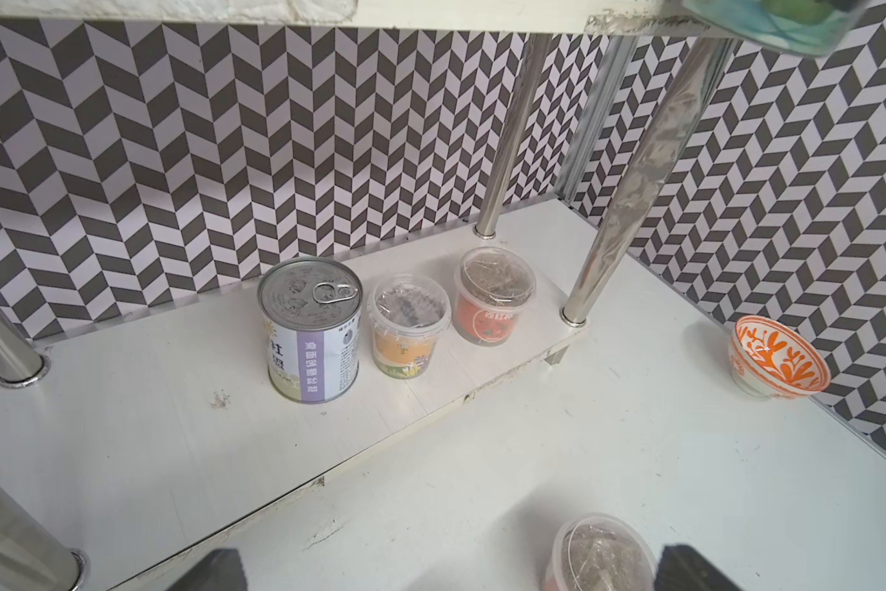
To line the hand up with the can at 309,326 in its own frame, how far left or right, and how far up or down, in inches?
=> left 3.2; down 2.2
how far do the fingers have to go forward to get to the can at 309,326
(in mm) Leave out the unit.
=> 199
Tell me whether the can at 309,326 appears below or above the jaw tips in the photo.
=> above
